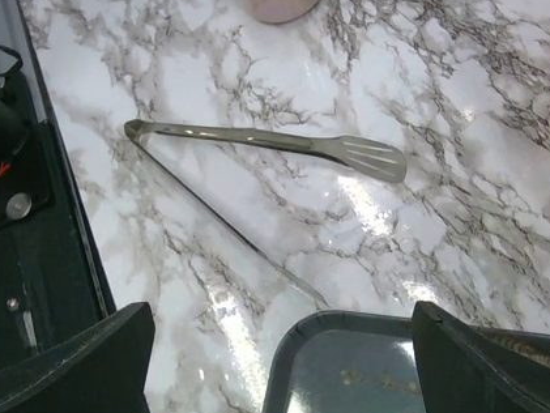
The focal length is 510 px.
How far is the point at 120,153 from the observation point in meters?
0.522

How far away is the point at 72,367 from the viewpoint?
0.096 m

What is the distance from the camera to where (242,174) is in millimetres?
467

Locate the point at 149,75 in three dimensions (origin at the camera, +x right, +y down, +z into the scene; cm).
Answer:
(-13.1, -13.7, 55.7)

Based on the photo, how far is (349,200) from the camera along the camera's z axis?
424 millimetres

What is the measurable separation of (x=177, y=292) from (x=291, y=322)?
10.6cm

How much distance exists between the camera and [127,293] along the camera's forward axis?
45.1cm

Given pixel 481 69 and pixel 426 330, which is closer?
pixel 426 330

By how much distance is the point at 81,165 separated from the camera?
0.532m

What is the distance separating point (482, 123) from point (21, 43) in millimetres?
540

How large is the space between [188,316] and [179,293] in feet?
0.076

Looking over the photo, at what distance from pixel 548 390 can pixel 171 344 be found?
0.374 m

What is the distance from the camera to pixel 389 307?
14.83 inches

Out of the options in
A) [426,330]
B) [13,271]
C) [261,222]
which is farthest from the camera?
[13,271]

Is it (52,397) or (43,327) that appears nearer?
(52,397)

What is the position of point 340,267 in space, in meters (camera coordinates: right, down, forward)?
(0.052, 0.048, 0.402)

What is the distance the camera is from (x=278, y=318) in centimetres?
40.0

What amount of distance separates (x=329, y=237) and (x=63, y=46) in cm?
41.2

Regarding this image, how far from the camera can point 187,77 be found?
53.9 centimetres

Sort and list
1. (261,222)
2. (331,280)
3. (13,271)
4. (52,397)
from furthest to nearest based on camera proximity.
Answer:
(13,271)
(261,222)
(331,280)
(52,397)

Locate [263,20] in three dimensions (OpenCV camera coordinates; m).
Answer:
(-0.011, -0.186, 0.532)

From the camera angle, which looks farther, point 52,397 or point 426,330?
point 426,330

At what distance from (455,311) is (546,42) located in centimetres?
24.8
